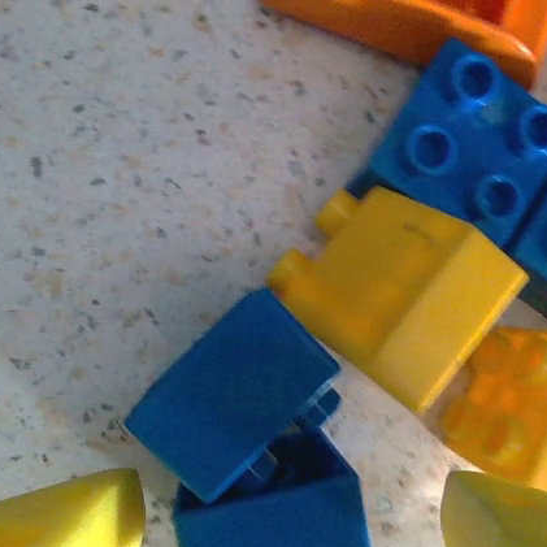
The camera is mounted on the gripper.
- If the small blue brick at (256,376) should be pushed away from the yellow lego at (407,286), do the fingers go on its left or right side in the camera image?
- right
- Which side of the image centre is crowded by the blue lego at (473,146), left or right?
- right
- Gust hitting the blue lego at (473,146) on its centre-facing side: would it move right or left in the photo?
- right
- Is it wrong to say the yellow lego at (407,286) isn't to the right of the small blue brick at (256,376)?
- yes
